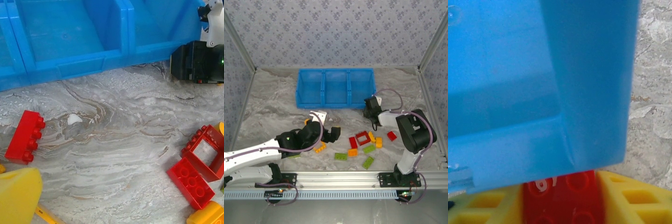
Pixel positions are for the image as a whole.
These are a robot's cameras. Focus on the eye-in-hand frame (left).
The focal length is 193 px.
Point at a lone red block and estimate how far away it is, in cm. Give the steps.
Location: (23, 136)
Edges: (17, 161), (36, 112)
Apparent span = √((36 − 17)² + (161 − 112)²) = 53 px
True span ≈ 6.4 cm
Depth = focal length × true span ÷ apparent span = 193 × 6.4 ÷ 53 = 23.3 cm
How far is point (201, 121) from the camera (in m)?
0.348
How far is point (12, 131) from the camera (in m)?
0.266
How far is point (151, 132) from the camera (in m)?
0.314
